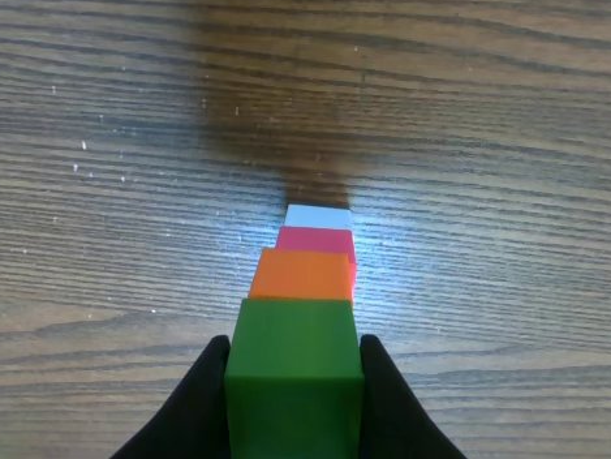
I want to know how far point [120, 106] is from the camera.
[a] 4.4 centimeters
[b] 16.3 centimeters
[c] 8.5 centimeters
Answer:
[b] 16.3 centimeters
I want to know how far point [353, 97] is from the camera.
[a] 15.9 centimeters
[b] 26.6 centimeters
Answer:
[a] 15.9 centimeters
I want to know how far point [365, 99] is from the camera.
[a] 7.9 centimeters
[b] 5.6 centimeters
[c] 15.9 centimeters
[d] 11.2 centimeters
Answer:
[c] 15.9 centimeters
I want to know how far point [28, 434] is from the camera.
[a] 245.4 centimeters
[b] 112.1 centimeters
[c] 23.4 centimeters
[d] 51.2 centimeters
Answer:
[c] 23.4 centimeters
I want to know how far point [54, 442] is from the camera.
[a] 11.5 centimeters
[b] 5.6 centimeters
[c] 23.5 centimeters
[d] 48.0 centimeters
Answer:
[c] 23.5 centimeters
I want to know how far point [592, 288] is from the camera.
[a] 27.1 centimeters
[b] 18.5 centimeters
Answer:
[b] 18.5 centimeters
